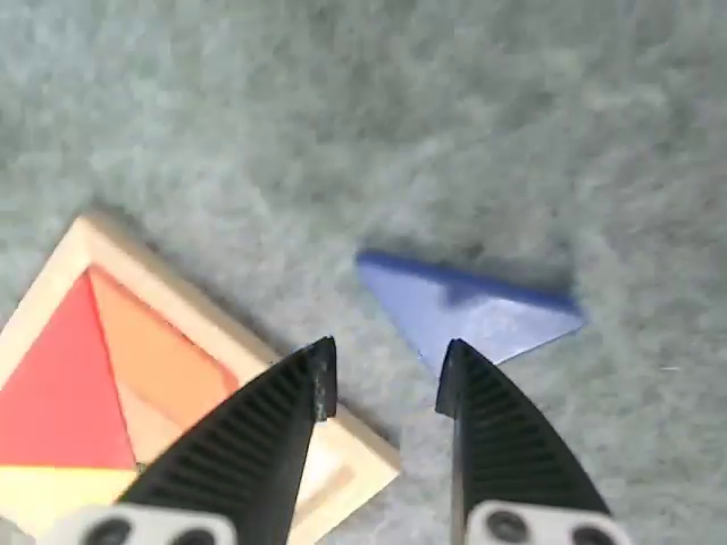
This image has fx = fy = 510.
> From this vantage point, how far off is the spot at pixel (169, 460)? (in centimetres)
Close to 8.6 centimetres.
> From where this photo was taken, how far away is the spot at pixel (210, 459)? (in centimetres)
Roughly 8.7 centimetres from the viewpoint.
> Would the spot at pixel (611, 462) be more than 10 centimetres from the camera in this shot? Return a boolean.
true
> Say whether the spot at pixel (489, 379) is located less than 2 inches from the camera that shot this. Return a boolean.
false
